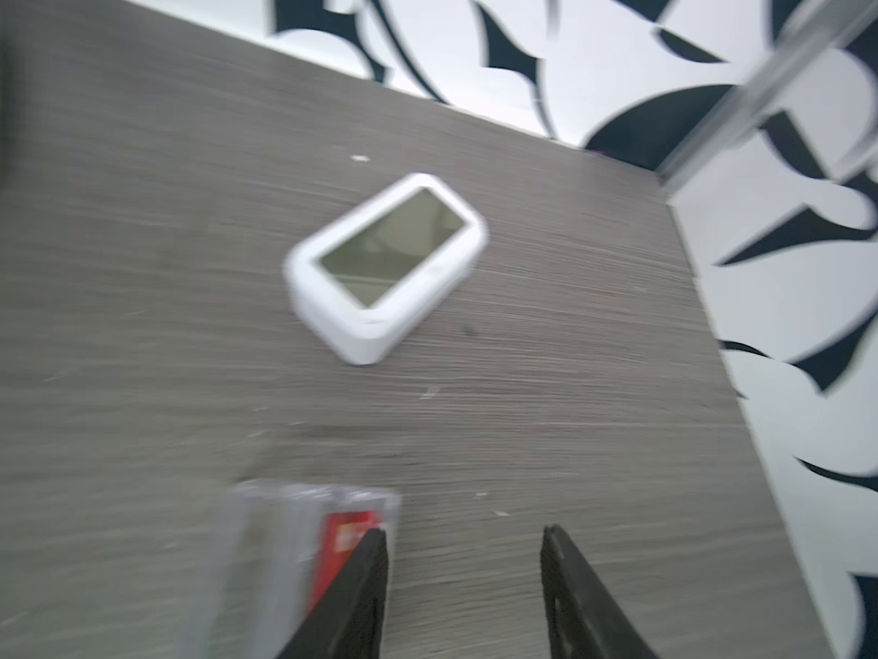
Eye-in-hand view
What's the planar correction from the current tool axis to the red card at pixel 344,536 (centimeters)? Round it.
left 6 and down 8
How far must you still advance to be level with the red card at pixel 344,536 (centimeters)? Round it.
6
